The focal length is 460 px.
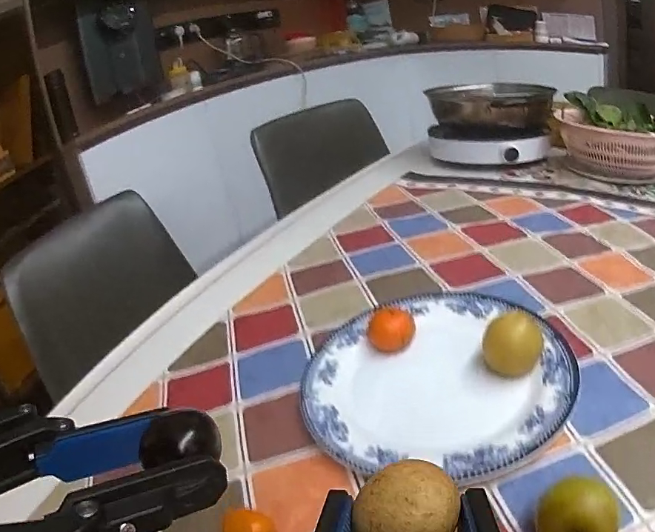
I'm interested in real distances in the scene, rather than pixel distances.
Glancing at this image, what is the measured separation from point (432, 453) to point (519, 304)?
0.589 ft

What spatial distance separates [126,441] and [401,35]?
228.2cm

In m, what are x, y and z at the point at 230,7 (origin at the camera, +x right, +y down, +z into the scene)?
(-0.435, -1.091, 1.653)

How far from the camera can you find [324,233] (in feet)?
2.210

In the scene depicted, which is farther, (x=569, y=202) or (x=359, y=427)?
(x=569, y=202)

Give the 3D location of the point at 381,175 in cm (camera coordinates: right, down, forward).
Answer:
(10.0, -18.1, 88.7)

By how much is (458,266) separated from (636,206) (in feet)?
1.149

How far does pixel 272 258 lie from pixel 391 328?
295mm

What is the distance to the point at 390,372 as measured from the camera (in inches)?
14.38

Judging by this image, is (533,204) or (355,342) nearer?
(355,342)

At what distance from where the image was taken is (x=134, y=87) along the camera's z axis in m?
1.342

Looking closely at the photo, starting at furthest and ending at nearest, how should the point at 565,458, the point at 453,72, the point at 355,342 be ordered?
1. the point at 453,72
2. the point at 355,342
3. the point at 565,458

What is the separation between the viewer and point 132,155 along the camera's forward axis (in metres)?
1.036

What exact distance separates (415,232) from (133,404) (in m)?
0.409

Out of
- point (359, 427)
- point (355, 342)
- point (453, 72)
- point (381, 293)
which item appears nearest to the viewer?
point (359, 427)

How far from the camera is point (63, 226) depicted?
0.845 m

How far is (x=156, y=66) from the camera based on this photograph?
139.3cm

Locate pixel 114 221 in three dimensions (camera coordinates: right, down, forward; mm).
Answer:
(-451, -115, 900)

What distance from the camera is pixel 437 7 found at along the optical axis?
6.625 ft

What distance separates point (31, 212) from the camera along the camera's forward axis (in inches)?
51.84

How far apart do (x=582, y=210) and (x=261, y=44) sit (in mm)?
1504

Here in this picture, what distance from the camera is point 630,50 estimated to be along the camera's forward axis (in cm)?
171.7

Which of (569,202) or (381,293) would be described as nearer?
(381,293)
